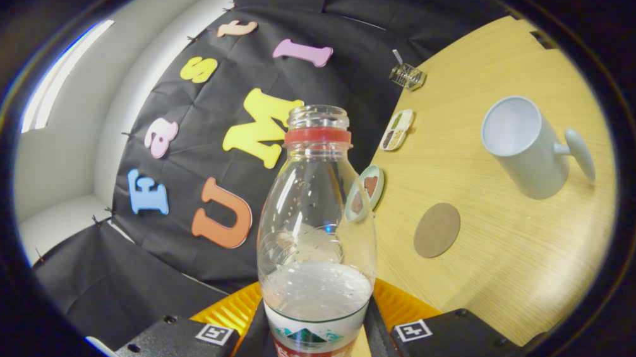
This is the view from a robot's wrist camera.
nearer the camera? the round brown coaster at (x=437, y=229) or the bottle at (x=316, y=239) bottle
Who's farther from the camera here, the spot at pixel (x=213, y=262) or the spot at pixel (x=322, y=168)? spot at pixel (x=213, y=262)
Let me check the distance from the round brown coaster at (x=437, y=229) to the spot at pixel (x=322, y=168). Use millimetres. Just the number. 272
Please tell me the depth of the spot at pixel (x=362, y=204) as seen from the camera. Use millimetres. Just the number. 94
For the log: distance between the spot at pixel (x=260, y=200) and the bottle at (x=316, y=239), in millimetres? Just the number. 813
